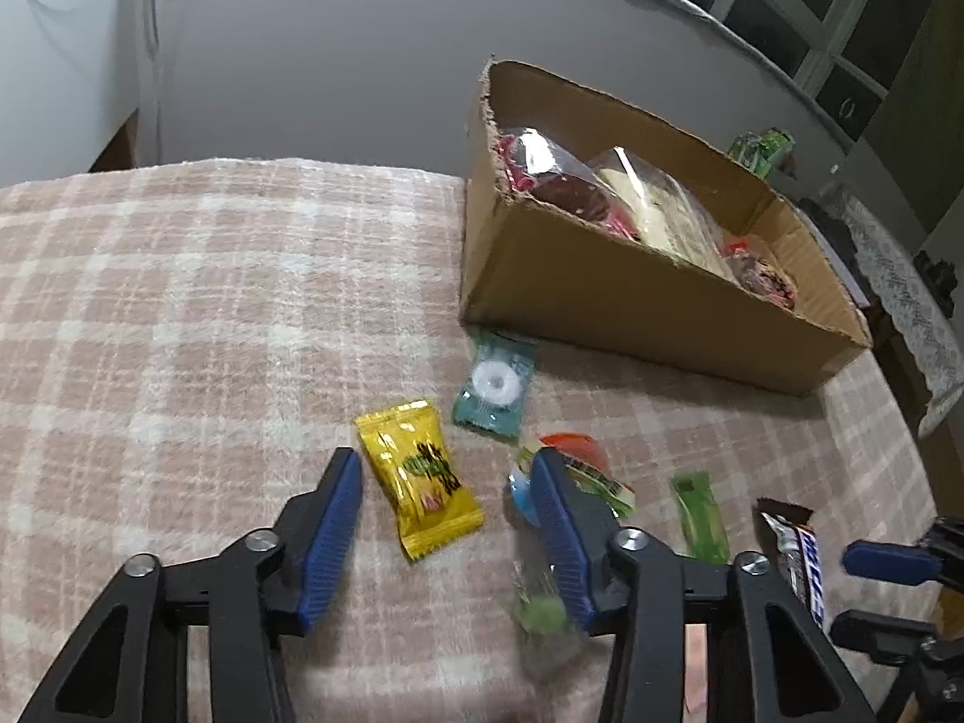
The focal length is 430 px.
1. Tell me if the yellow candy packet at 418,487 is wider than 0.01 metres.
Yes.
